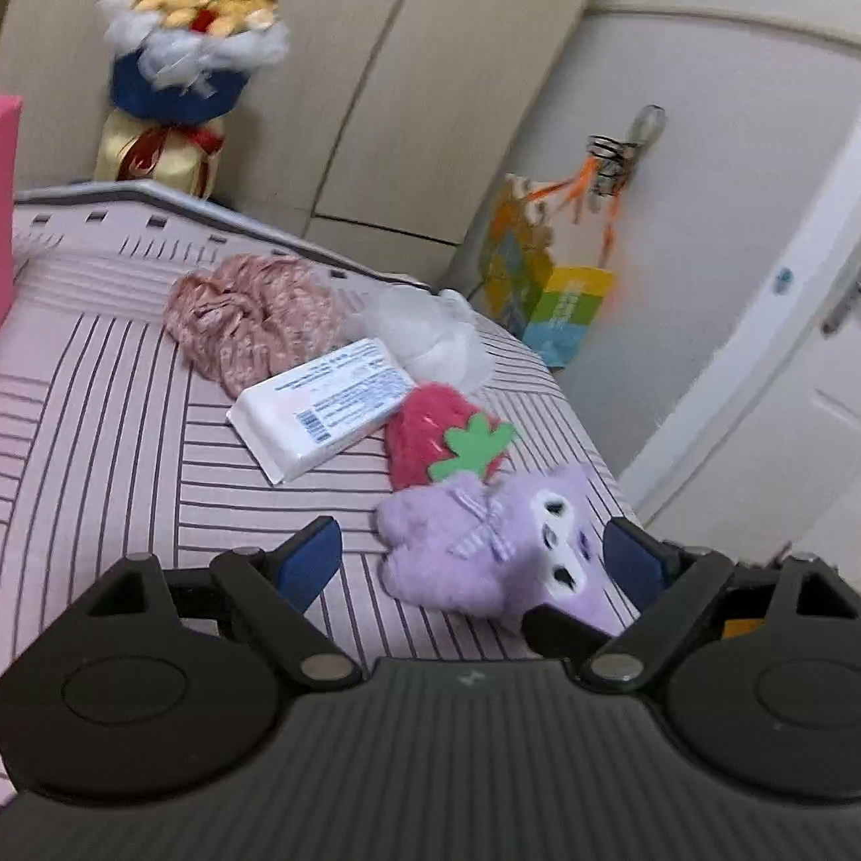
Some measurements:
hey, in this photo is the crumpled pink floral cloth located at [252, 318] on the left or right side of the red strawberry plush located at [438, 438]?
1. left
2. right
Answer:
1. left
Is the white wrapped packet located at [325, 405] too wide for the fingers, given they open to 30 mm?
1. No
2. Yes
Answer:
2. Yes
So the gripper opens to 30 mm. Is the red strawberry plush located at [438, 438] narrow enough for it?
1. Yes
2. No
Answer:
2. No
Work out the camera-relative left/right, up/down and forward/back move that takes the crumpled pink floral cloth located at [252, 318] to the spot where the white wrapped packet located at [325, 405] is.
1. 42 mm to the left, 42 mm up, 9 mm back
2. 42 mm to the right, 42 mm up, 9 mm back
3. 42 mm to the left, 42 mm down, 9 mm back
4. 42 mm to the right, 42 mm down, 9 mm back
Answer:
4. 42 mm to the right, 42 mm down, 9 mm back
